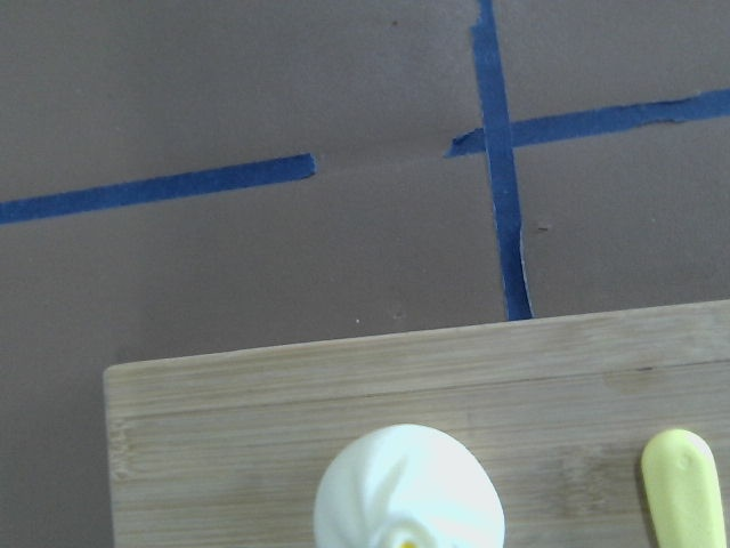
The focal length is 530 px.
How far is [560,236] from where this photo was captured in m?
0.197

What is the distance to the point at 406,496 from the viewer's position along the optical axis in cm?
15.1

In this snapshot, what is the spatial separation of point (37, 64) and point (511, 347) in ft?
0.763

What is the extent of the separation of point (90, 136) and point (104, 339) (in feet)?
0.284

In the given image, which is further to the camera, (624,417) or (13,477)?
(13,477)

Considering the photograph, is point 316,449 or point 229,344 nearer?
point 316,449

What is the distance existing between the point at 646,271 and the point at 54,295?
0.775ft

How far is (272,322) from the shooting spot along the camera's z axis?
8.25 inches

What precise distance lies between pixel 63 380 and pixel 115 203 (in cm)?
7.7

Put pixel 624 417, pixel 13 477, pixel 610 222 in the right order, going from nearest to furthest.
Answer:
pixel 624 417, pixel 610 222, pixel 13 477

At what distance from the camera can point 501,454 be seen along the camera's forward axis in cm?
17.8

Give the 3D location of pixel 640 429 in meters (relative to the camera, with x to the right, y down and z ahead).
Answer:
(0.089, 0.051, 0.172)

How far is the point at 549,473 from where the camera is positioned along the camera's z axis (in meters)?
0.175

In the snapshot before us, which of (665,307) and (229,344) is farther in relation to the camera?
(229,344)

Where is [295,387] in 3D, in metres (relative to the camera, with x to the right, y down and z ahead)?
(-0.025, 0.041, 0.189)

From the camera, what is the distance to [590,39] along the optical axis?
19.9cm

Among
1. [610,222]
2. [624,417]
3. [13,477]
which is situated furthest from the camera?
[13,477]

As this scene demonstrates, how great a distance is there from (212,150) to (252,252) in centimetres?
4.6

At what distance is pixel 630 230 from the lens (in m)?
0.193

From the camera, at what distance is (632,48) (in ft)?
0.647

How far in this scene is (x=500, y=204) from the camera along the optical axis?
200 mm

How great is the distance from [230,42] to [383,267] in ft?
0.373

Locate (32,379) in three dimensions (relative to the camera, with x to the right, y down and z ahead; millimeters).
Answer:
(-141, 45, 222)
